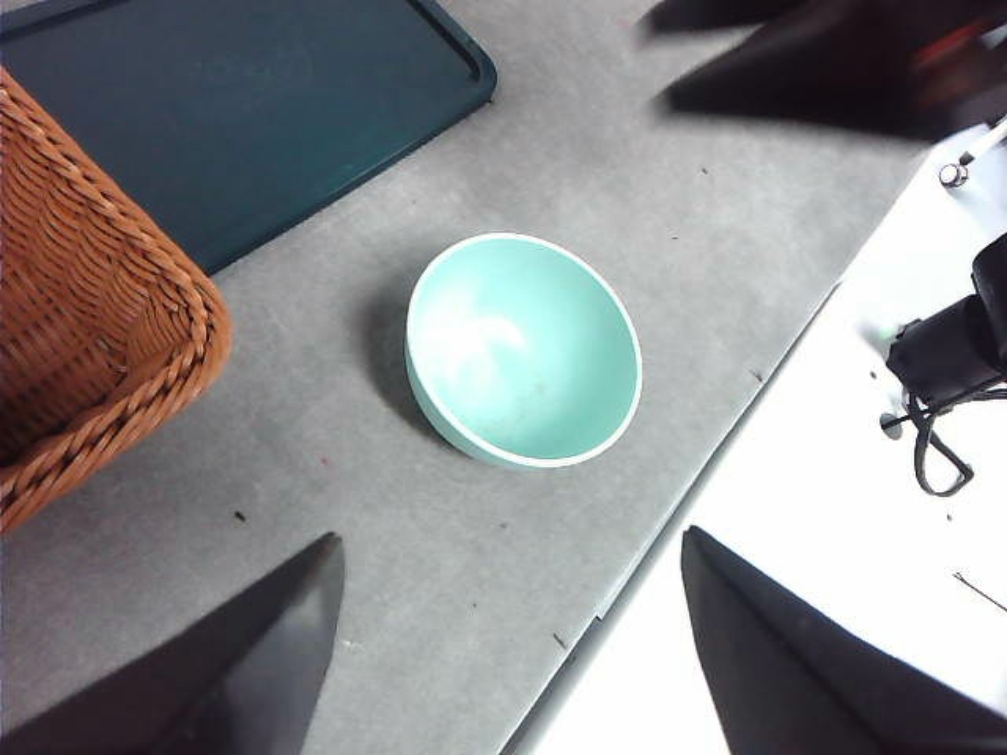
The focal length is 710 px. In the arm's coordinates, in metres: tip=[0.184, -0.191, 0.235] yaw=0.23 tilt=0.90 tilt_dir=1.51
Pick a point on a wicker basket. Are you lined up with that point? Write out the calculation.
Wicker basket: at (114, 326)
Where the gripper would land if lowered straight down: (351, 676)
Offset right in the image ~ -0.117 m
Offset up in the image ~ 0.129 m
Image right, in the arm's axes = (cos(yaw), sin(yaw)) = (cos(0.23), sin(0.23)) = (0.974, 0.228)
Image up, in the arm's axes = (-sin(yaw), cos(yaw)) = (-0.228, 0.974)
Move = offset right * image right + offset up * image up = -0.117 * (0.974, 0.228) + 0.129 * (-0.228, 0.974) = (-0.143, 0.099) m
Goal = tip + move = (0.184, -0.191) + (-0.143, 0.099) = (0.041, -0.092) m
Distance to move = sqrt((-0.143)**2 + 0.099**2) = 0.174 m
Lined up (within 0.02 m)? 0.174 >= 0.02, so no
